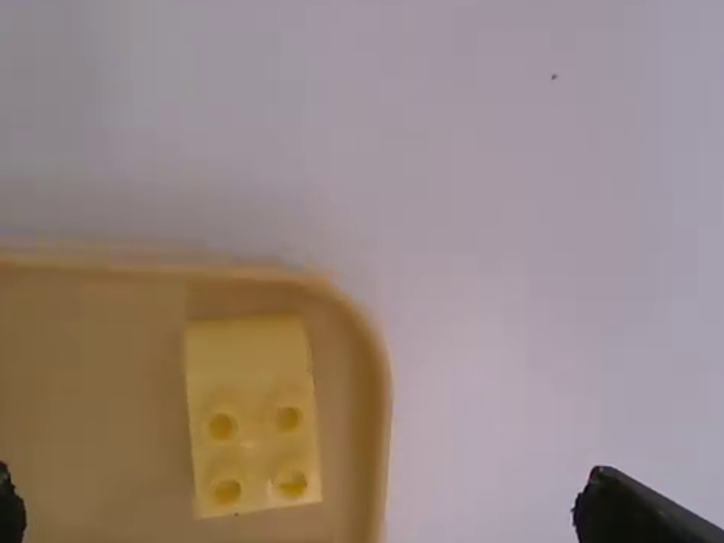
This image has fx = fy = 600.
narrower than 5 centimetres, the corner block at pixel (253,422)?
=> yes
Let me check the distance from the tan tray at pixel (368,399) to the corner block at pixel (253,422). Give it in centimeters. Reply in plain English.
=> Measured in 3D, the distance from the tan tray at pixel (368,399) to the corner block at pixel (253,422) is 3.7 centimetres.
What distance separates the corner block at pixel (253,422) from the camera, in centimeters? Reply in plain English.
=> The distance between the lens and the corner block at pixel (253,422) is 15.3 centimetres.
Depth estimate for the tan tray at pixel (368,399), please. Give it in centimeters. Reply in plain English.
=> The distance from the camera to the tan tray at pixel (368,399) is 17.2 centimetres.
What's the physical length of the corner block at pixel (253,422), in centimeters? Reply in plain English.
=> The longest visible dimension of the corner block at pixel (253,422) is 4.9 centimetres.
